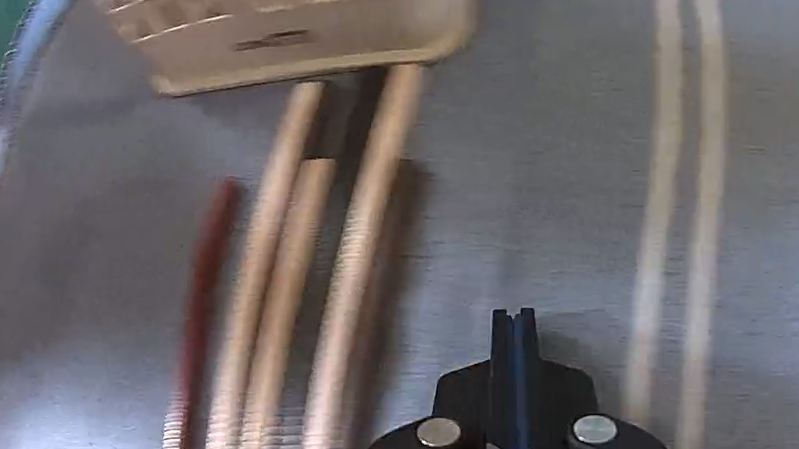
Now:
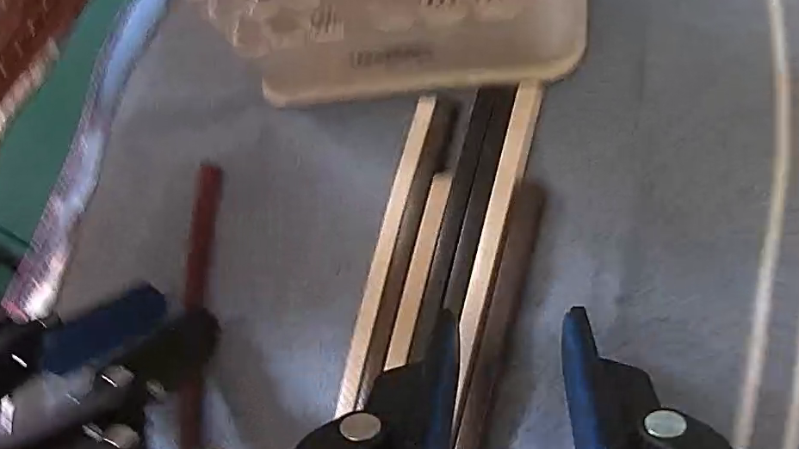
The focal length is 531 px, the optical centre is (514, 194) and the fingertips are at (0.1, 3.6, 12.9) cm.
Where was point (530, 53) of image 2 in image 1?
[409, 35]
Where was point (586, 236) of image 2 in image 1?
[466, 214]
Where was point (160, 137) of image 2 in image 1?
[59, 133]
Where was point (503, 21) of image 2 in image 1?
[381, 4]
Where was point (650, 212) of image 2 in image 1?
[533, 188]
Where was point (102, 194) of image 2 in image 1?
[5, 192]
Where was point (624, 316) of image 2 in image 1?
[506, 290]
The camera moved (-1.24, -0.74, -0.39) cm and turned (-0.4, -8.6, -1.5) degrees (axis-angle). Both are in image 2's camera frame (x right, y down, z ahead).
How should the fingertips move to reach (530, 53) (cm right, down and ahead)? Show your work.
Same point in image 1: (409, 35)
Lens distortion: too large to triangulate
Depth ≈ 17.4 cm
Right of the camera = (x - centre x) · depth / focal length = (530 - 514) · 17.4 / 531 = 0.5 cm
Down from the camera = (y - centre y) · depth / focal length = (53 - 194) · 17.4 / 531 = -4.6 cm
From the fingertips = (right, down, depth) - fingertips = (0.5, -4.6, 17.4) - (0.1, 3.6, 12.9) = (0.4, -8.2, 4.5) cm
Would the fingertips close on that exact spot? no
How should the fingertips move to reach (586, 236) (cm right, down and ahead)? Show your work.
Same point in image 1: (466, 214)
Lens distortion: small
Without the rotation = (466, 214) rotated by (0.4, 8.6, 1.5) degrees = (545, 210)
Disparity in x = 545 - 586 = -41 px
Pixels from centre = 545 - 514 = 31 px
Depth = (focal length · move right - pixels from centre · move ahead) / disparity = (531 · (-1.24) - 31 · (-0.39)) / (-41) = (-658.44 - (-12.09)) / (-41) = -646.35 / (-41) = 15.8 cm
Right of the camera = (x - centre x) · depth / focal length = (586 - 514) · 15.8 / 531 = 2.1 cm
Down from the camera = (y - centre y) · depth / focal length = (236 - 194) · 15.8 / 531 = 1.2 cm
From the fingertips = (right, down, depth) - fingertips = (2.1, 1.2, 15.8) - (0.1, 3.6, 12.9) = (2.0, -2.4, 2.9) cm
Would the fingertips close on that exact spot? no
